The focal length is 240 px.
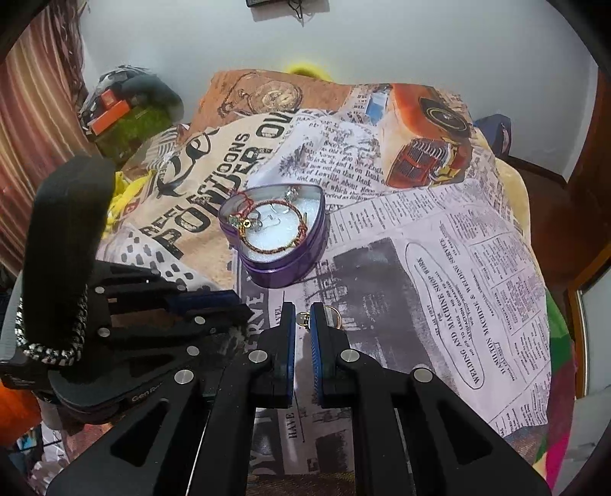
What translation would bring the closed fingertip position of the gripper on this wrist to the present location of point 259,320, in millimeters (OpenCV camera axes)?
(-30, 15, 43)

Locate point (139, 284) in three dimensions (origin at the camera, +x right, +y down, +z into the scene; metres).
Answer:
(-0.112, 0.023, 0.138)

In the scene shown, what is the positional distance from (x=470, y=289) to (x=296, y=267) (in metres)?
0.147

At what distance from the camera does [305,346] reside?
0.150 meters

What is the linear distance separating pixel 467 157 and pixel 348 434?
1.283 ft

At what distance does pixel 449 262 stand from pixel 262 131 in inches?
11.40

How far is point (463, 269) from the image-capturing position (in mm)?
166

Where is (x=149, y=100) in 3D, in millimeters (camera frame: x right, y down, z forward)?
(-1008, -1033, 1107)

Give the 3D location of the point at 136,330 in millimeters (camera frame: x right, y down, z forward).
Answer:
(-87, 42, 100)

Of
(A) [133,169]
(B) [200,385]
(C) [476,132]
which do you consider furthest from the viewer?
(A) [133,169]

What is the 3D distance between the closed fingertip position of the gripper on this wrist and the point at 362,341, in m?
0.051

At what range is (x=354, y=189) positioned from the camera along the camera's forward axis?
0.254m

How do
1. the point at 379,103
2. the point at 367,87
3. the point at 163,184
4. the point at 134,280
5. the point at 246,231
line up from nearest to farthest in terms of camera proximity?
the point at 134,280 < the point at 246,231 < the point at 163,184 < the point at 379,103 < the point at 367,87

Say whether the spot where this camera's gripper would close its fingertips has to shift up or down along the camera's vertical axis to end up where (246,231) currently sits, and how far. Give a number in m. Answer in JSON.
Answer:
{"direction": "up", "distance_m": 0.055}

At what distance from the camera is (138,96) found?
1014 mm

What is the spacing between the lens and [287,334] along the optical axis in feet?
0.304

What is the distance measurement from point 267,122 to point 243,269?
23.1 centimetres

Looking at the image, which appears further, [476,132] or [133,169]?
[133,169]

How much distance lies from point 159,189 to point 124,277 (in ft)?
0.604

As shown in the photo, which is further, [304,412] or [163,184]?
[163,184]

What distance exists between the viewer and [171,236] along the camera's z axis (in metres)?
0.218

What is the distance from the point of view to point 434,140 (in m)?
0.303

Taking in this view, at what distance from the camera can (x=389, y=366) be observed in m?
0.130

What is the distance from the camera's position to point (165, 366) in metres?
0.092

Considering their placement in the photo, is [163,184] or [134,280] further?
[163,184]

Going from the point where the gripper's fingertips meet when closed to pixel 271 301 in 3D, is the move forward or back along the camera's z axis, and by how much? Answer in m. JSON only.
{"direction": "forward", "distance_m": 0.054}

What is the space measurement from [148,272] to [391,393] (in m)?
0.176
